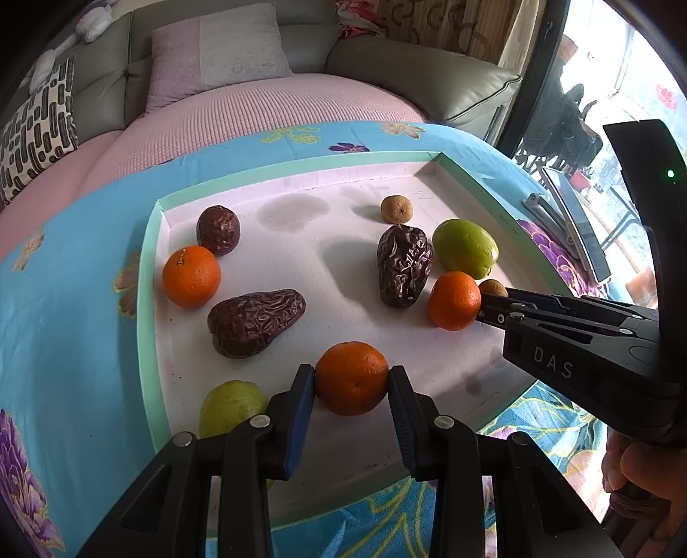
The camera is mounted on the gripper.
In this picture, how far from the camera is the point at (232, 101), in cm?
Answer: 35.8 cm
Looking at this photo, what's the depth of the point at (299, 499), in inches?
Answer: 4.0 in
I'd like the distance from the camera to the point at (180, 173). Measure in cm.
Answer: 22.8 cm
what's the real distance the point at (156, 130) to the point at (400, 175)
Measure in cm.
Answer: 44.0 cm
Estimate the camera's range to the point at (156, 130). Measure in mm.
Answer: 303 mm
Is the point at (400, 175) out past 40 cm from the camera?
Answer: no
